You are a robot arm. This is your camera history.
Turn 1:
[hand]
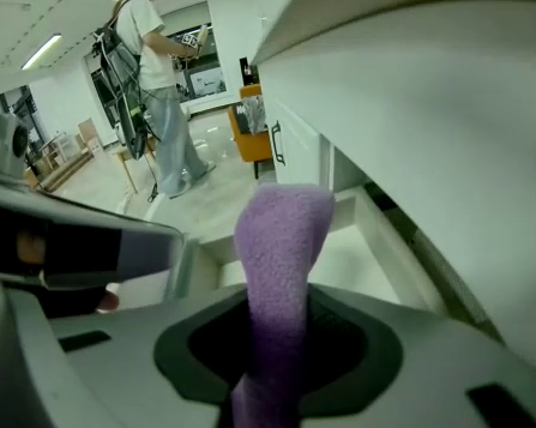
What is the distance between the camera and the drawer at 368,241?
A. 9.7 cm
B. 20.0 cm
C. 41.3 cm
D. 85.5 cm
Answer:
B. 20.0 cm
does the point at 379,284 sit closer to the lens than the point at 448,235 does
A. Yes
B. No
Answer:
B. No
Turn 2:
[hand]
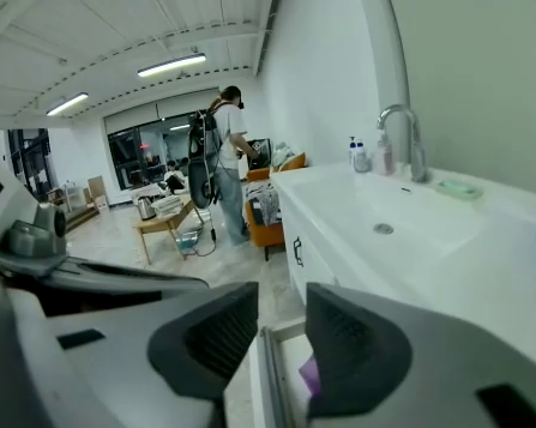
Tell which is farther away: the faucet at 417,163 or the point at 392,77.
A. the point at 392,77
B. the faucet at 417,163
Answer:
A. the point at 392,77
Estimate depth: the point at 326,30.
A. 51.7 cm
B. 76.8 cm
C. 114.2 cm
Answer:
B. 76.8 cm
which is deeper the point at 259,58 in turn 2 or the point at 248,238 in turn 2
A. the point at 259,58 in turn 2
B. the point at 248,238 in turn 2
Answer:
A. the point at 259,58 in turn 2
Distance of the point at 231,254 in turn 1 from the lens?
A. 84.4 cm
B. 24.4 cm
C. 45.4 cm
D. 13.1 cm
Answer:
B. 24.4 cm
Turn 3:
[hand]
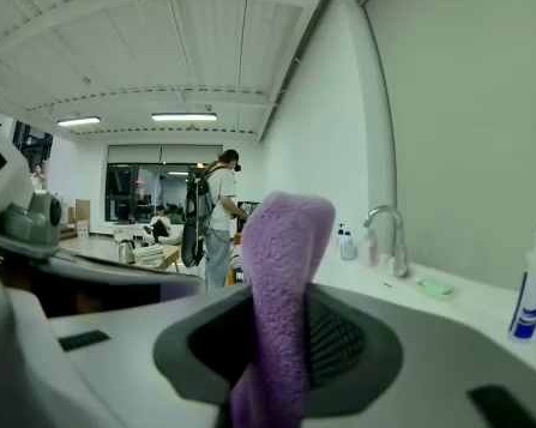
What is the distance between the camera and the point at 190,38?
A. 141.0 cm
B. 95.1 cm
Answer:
A. 141.0 cm
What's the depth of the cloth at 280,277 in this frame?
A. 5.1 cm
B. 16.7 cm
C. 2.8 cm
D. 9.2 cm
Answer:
D. 9.2 cm
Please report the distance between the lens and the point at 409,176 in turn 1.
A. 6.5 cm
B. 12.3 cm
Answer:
A. 6.5 cm
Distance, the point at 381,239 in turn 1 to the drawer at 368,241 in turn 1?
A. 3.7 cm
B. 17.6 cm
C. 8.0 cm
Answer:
A. 3.7 cm
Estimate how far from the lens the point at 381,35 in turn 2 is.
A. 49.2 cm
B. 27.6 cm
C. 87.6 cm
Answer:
A. 49.2 cm
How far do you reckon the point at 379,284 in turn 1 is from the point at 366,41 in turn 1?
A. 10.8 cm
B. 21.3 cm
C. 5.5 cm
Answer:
B. 21.3 cm
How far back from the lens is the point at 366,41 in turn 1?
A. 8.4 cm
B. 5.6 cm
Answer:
B. 5.6 cm
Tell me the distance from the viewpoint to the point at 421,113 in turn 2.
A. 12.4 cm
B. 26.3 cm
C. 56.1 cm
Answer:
C. 56.1 cm
